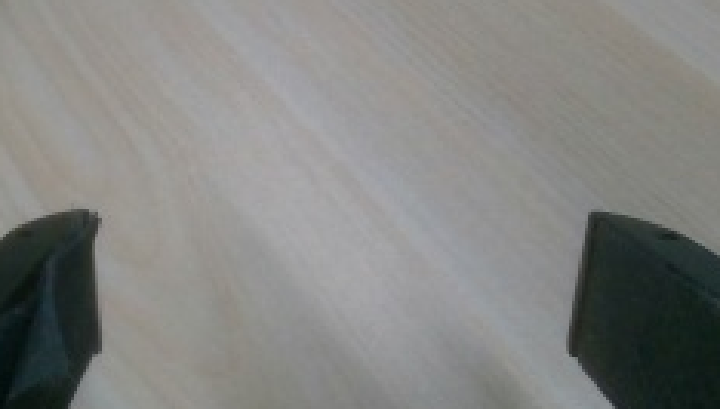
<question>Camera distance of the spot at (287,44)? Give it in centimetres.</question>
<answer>~17.0 centimeters.</answer>
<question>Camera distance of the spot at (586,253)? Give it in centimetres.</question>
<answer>~9.8 centimeters.</answer>
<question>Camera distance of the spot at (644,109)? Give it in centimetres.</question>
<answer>~16.2 centimeters.</answer>
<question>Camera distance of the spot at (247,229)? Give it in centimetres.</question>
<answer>~14.6 centimeters.</answer>
